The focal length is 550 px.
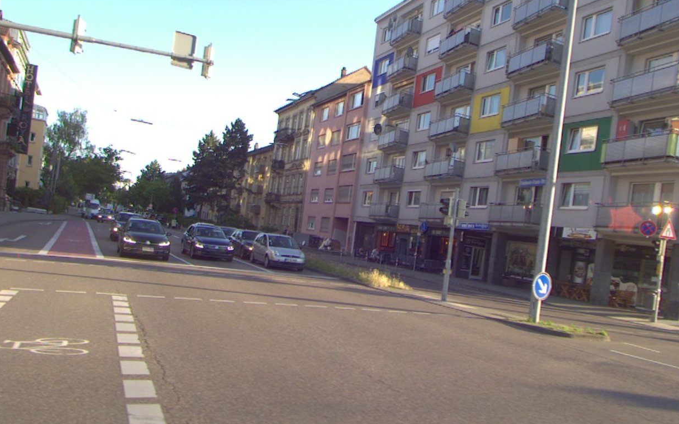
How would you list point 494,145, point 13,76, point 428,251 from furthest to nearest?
point 13,76 > point 428,251 > point 494,145

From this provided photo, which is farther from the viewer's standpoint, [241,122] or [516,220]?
[241,122]

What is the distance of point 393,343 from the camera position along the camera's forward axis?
843 cm

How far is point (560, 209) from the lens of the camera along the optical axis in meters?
28.4

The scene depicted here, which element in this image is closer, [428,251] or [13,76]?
[428,251]

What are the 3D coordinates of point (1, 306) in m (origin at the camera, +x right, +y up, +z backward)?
(-4.89, -1.32, -7.82)

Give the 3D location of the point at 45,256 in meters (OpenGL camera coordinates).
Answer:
(-9.52, -1.39, -17.63)

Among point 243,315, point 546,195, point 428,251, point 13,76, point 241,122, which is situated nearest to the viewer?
point 243,315

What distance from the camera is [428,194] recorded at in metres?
39.5

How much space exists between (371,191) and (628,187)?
24.2 metres

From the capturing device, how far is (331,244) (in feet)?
172

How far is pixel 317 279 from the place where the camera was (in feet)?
66.3

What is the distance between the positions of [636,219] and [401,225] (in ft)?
66.9

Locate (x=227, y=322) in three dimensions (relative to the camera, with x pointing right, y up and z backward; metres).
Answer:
(-1.77, -1.69, -8.56)

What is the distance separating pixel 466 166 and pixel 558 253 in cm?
800

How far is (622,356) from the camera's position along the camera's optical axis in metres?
10.3

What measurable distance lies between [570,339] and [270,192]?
63396 millimetres

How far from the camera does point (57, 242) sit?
25163mm

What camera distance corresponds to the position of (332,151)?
56.4 metres

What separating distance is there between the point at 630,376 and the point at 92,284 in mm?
10308

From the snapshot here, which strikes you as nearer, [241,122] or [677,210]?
[677,210]

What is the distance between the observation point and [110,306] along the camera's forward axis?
29.1 feet

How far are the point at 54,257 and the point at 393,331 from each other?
12.9 meters
